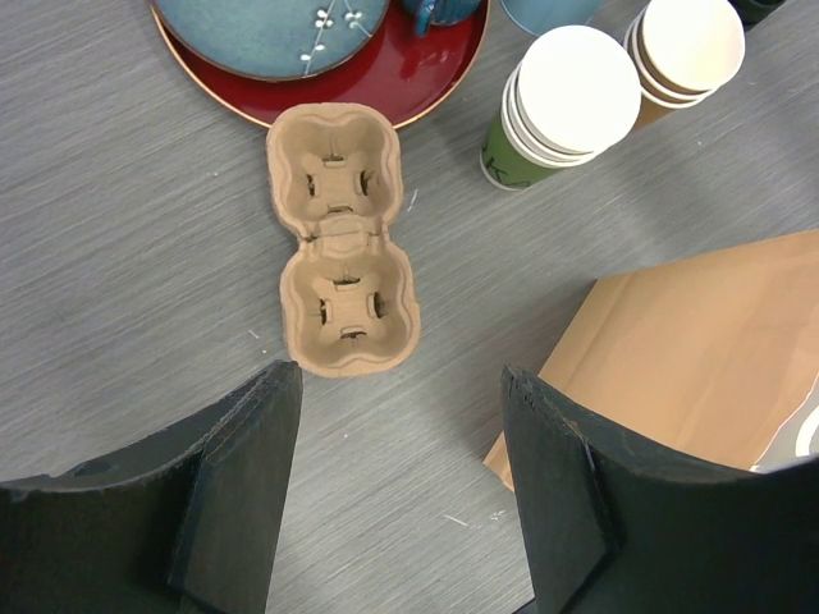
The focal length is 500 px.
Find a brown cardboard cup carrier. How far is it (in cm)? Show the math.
Location: (334, 154)
Opposite edges: (325, 103), (358, 374)
Apparent span = √((358 - 325)² + (374 - 103)²) = 273 px
Real span ≈ 21.3 cm
Depth = focal length × real span / apparent span = 500 × 21.3 / 273 = 39.0 cm
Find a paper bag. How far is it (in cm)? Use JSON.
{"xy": [692, 352], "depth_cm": 28.8}
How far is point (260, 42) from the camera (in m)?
0.435
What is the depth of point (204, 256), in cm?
43.2
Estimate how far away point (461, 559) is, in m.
0.448
